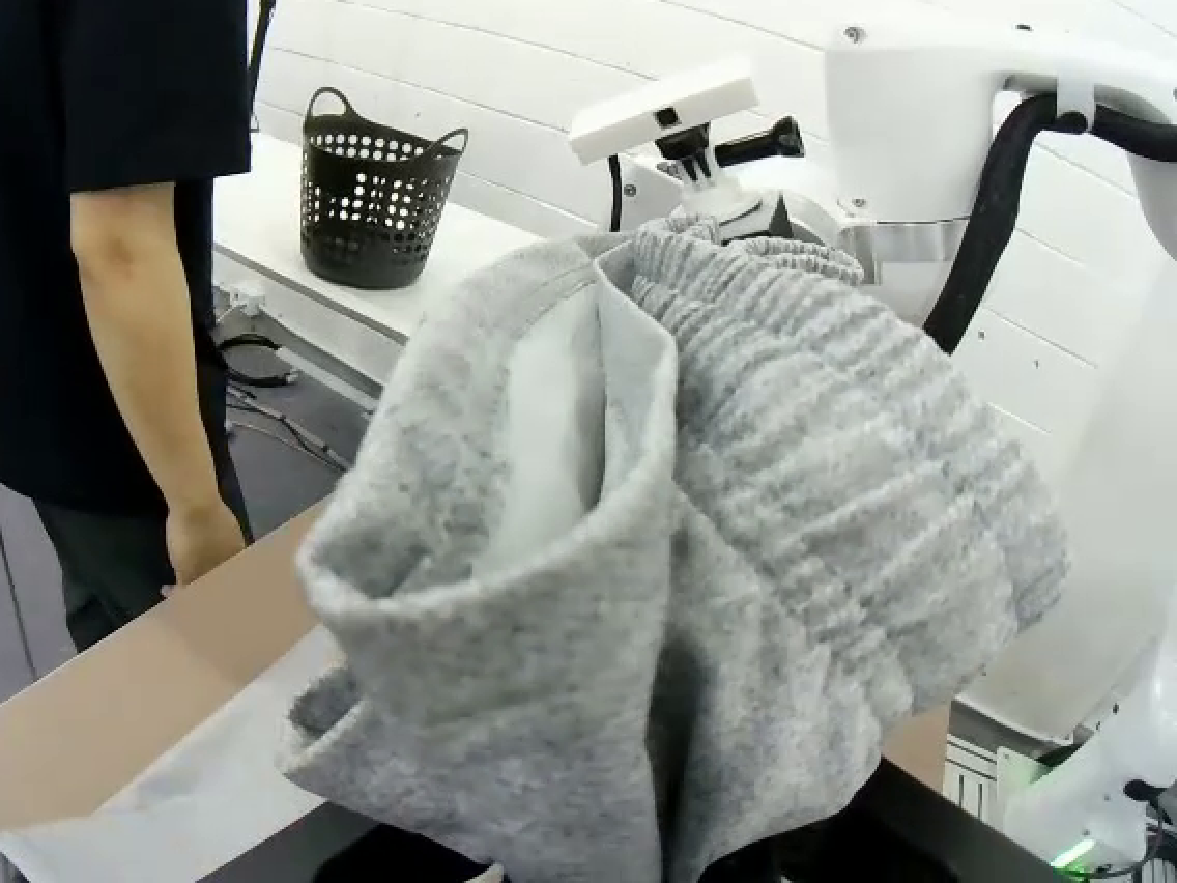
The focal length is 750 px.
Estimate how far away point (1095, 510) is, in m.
1.48
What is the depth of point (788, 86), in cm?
158.1
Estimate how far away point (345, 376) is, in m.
2.26
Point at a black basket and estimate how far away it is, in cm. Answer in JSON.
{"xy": [378, 179], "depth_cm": 93.5}
